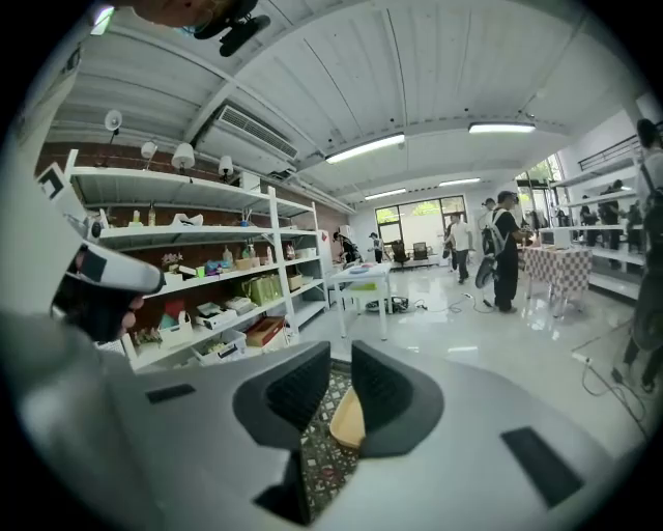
- Which one is more distant from the lens: the surface at x=313, y=261 or the surface at x=205, y=198?
- the surface at x=313, y=261
- Which is at less depth: the surface at x=290, y=292 or the surface at x=322, y=248?
- the surface at x=290, y=292
- Estimate the camera's range to the surface at x=276, y=330. Report lengths in metres. A rough figure will do.
- 1.7 m
- Estimate the camera's range to the surface at x=337, y=163. Report lengths in metres. A rough figure will do.
- 3.0 m
